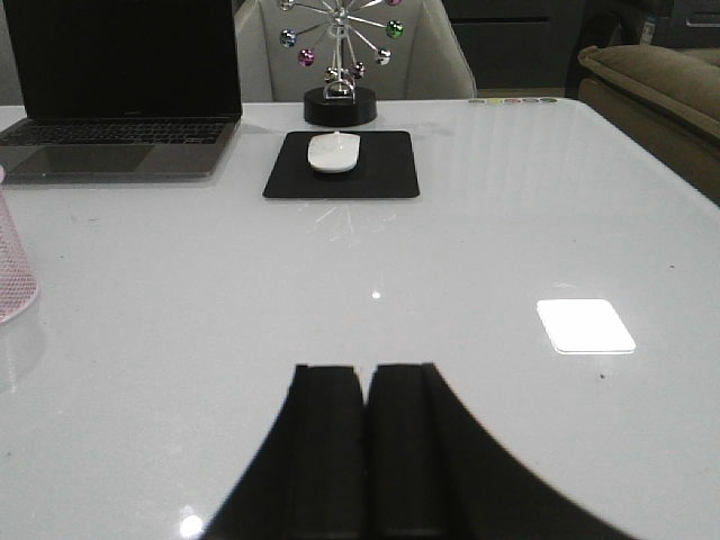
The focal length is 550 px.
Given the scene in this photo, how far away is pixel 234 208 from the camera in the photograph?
55.4cm

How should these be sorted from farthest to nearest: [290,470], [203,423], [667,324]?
[667,324]
[203,423]
[290,470]

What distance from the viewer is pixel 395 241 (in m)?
0.494

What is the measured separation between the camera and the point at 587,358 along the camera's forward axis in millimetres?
359

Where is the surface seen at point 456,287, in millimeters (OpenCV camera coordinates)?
(78, 23, 431)

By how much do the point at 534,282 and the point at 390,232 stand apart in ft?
0.452

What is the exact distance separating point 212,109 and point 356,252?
1.375 ft

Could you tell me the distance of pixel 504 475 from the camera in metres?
0.078

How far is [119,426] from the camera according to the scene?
31.6 centimetres

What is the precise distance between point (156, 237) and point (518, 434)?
35.5 centimetres

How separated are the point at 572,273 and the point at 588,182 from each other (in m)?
0.194

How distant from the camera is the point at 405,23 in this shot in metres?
0.974

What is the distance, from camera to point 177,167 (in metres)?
0.622

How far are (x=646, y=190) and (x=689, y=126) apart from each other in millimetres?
727

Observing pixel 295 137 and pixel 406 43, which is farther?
pixel 406 43

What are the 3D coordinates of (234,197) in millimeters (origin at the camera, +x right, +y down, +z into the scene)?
(-127, -62, 577)

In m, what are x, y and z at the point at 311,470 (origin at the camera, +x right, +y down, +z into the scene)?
(-0.007, 0.032, 0.083)

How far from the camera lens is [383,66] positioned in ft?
3.263

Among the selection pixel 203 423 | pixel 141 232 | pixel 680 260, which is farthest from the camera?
pixel 141 232

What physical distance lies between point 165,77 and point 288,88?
302mm

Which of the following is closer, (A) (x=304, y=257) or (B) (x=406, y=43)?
(A) (x=304, y=257)

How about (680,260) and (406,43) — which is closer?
(680,260)

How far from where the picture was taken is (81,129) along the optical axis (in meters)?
0.735
